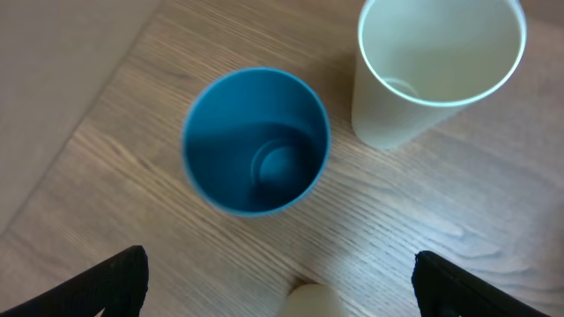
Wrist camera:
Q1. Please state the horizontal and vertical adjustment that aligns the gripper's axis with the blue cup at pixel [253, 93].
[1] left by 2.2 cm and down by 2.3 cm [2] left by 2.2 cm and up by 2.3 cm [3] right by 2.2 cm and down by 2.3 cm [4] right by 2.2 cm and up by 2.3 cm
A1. 2

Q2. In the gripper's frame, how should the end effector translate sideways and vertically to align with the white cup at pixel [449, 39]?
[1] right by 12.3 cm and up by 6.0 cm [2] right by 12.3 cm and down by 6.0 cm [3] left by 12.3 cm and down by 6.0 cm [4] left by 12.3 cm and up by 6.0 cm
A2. 1

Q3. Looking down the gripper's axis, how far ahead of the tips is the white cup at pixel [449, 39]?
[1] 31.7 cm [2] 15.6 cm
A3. 2

